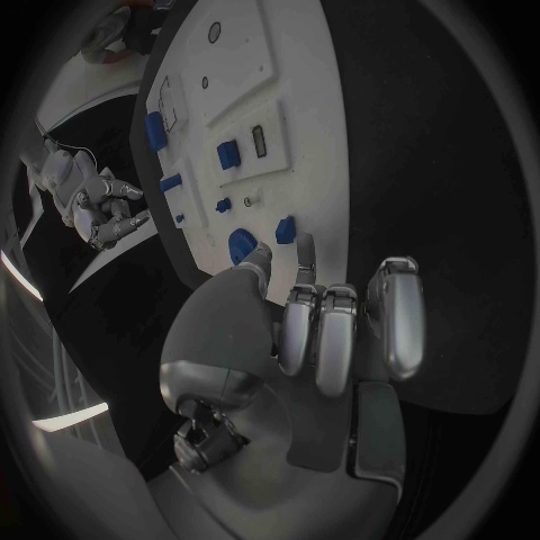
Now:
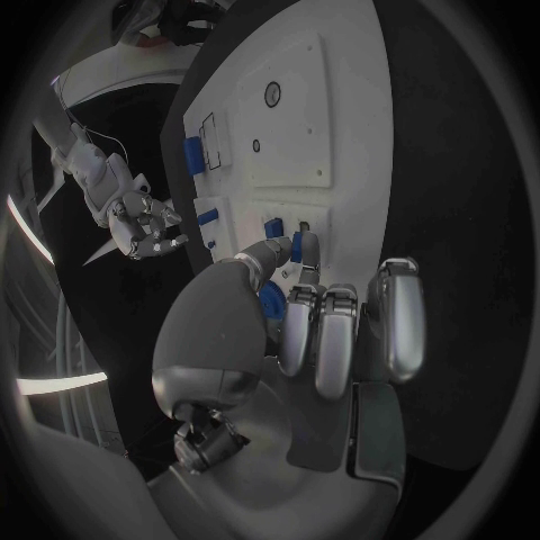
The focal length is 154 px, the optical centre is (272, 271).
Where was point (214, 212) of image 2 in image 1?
[177, 177]
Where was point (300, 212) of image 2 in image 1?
[251, 118]
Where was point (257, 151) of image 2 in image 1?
[205, 87]
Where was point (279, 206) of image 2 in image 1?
[231, 127]
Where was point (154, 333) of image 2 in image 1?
[148, 347]
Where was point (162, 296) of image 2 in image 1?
[151, 308]
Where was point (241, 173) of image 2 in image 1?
[196, 122]
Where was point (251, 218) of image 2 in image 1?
[209, 161]
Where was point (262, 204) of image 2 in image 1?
[216, 136]
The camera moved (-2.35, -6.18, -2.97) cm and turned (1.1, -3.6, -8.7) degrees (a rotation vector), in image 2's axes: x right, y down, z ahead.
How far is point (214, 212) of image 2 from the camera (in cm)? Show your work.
In image 1: (177, 177)
Lens distortion: too large to triangulate
Estimated depth ≈ 25.2 cm
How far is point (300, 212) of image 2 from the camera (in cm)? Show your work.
In image 1: (251, 118)
Lens distortion: too large to triangulate
Estimated depth ≈ 14.3 cm
